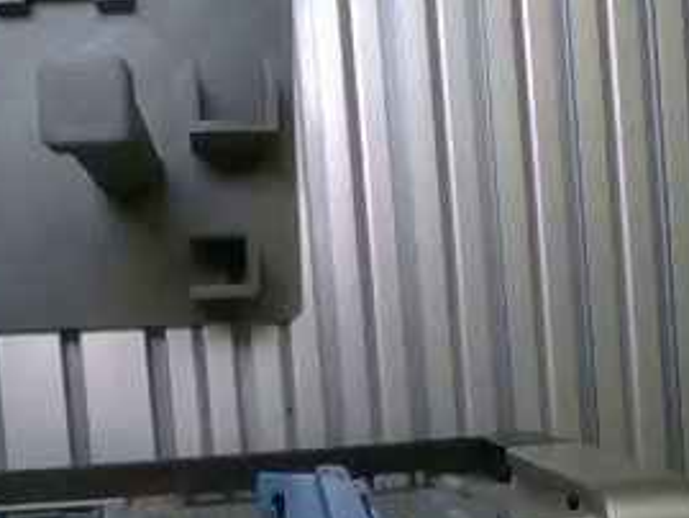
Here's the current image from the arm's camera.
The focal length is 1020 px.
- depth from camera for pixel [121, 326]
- 452 mm
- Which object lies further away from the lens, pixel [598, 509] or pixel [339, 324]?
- pixel [339, 324]
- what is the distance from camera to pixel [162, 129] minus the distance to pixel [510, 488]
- 77 mm
